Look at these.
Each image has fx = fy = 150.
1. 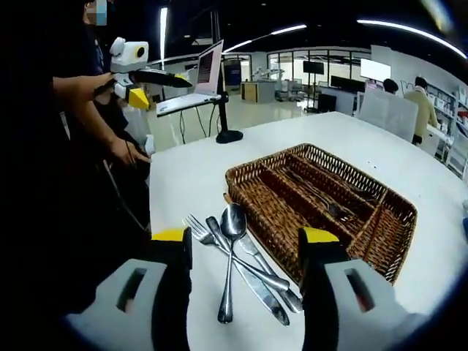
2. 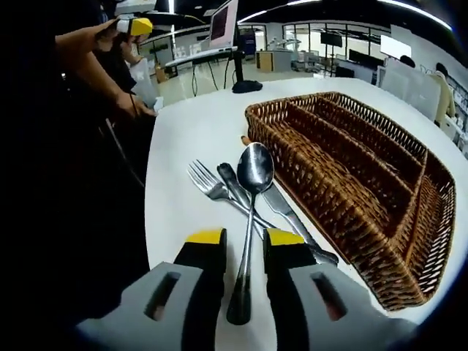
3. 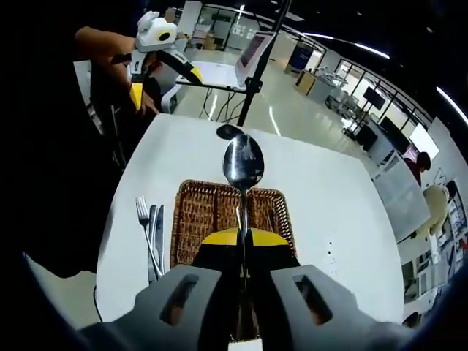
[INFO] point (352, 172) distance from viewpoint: 0.682 m.
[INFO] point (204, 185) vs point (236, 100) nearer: Point (204, 185).
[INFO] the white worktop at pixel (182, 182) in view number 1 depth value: 0.371 m.
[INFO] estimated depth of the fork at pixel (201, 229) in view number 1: 0.242 m.
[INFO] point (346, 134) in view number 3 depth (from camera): 3.544 m.
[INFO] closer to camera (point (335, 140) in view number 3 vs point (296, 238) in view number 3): Point (296, 238) in view number 3.
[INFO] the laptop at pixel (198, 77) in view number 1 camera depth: 0.736 m.
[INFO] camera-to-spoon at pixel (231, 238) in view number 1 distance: 0.226 m.
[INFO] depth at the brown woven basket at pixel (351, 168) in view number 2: 0.168 m.
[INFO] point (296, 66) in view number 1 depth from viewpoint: 4.851 m.
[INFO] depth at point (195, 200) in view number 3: 0.353 m.
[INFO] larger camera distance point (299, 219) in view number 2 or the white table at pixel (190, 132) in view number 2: The white table at pixel (190, 132) in view number 2.
